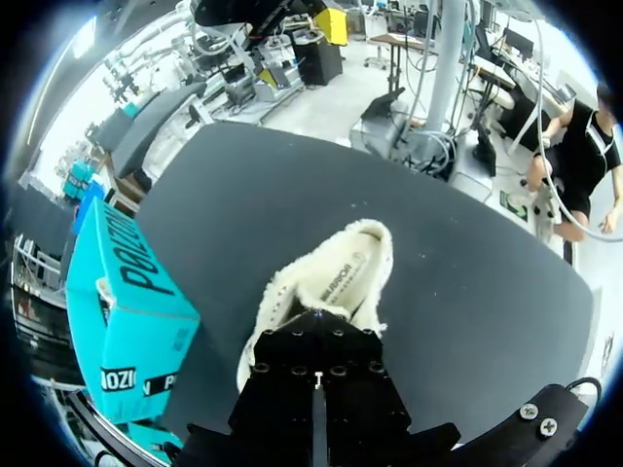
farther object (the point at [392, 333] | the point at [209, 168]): the point at [209, 168]
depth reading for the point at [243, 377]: 17.8 centimeters
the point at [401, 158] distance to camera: 96.2 centimeters
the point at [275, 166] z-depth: 34.9 centimeters
